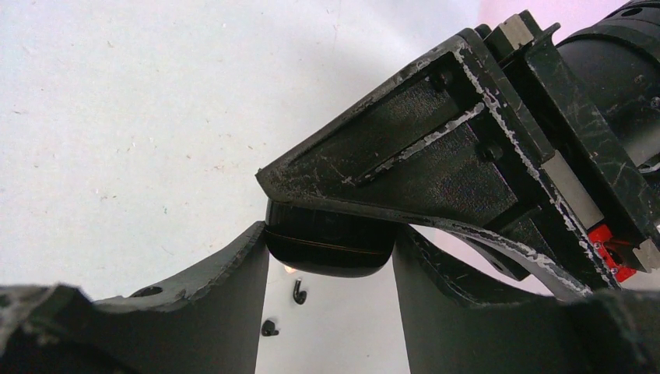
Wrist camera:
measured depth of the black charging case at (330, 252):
5.3 inches.
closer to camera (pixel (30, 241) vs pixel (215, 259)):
Pixel (215, 259).
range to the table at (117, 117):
9.5 inches.
